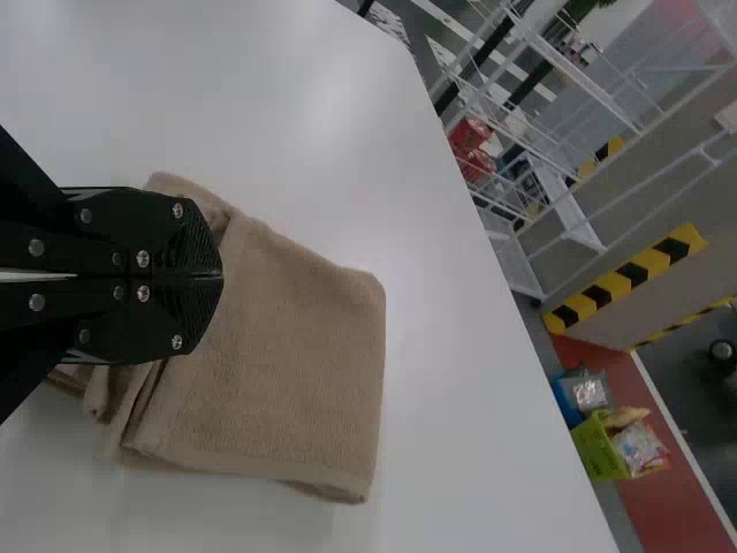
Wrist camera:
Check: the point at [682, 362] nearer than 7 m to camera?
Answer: Yes
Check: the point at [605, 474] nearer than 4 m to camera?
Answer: Yes
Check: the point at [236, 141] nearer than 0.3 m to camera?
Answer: No
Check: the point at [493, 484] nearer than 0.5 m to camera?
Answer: Yes
